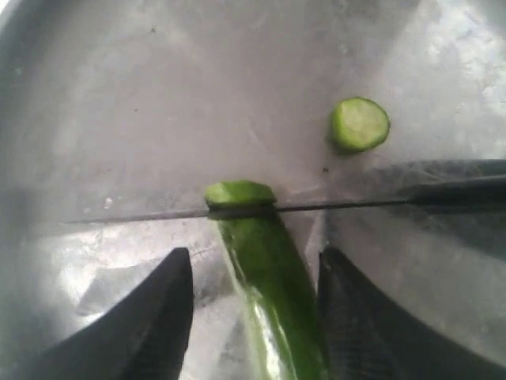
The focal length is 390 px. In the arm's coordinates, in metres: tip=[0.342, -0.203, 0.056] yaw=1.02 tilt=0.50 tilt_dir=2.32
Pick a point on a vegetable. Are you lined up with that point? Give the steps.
Vegetable: at (273, 317)
Spot straight below the gripper: (257, 276)
Error right in the image ≈ 0.005 m
Error up in the image ≈ -0.011 m
Image right, in the arm's axes = (cos(yaw), sin(yaw)) = (cos(1.02), sin(1.02)) = (0.523, 0.852)
Image up, in the arm's axes = (-sin(yaw), cos(yaw)) = (-0.852, 0.523)
Move = error right × image right + error up × image up = 0.005 × (0.523, 0.852) + (-0.011) × (-0.852, 0.523) = (0.012, -0.001) m
Goal = tip + move = (0.342, -0.203) + (0.012, -0.001) = (0.354, -0.204) m
Distance to move = √(0.012² + (-0.001)²) = 0.012 m
Lined up (within 0.02 m)? 0.012 < 0.02, so yes
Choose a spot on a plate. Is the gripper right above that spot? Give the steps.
Plate: at (119, 95)
Spot straight below the gripper: (257, 276)
Error right in the image ≈ -0.049 m
Error up in the image ≈ 0.064 m
Image right, in the arm's axes = (cos(yaw), sin(yaw)) = (cos(1.02), sin(1.02)) = (0.523, 0.852)
Image up, in the arm's axes = (-sin(yaw), cos(yaw)) = (-0.852, 0.523)
Move = error right × image right + error up × image up = -0.049 × (0.523, 0.852) + 0.064 × (-0.852, 0.523) = (-0.080, -0.008) m
Goal = tip + move = (0.342, -0.203) + (-0.080, -0.008) = (0.262, -0.211) m
Distance to move = √((-0.080)² + (-0.008)²) = 0.080 m
Lined up (within 0.02 m)? 0.080 ≥ 0.02, so no
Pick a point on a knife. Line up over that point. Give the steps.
Knife: at (356, 204)
Spot straight below the gripper: (257, 276)
Error right in the image ≈ 0.045 m
Error up in the image ≈ 0.024 m
Image right, in the arm's axes = (cos(yaw), sin(yaw)) = (cos(1.02), sin(1.02)) = (0.523, 0.852)
Image up, in the arm's axes = (-sin(yaw), cos(yaw)) = (-0.852, 0.523)
Move = error right × image right + error up × image up = 0.045 × (0.523, 0.852) + 0.024 × (-0.852, 0.523) = (0.003, 0.051) m
Goal = tip + move = (0.342, -0.203) + (0.003, 0.051) = (0.345, -0.152) m
Distance to move = √(0.003² + 0.051²) = 0.051 m
Lined up before the move (within 0.02 m)? 0.051 ≥ 0.02, so no
